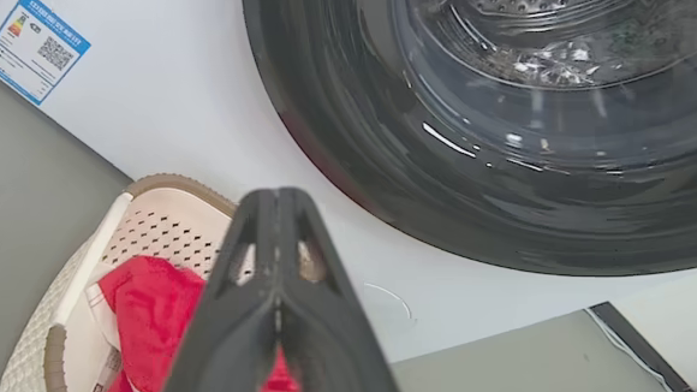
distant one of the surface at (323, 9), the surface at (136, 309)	The surface at (136, 309).
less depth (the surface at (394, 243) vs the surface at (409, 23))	The surface at (409, 23).
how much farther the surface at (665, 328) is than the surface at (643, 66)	41.4in.
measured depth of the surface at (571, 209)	21.4in.
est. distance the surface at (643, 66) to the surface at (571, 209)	5.2in.
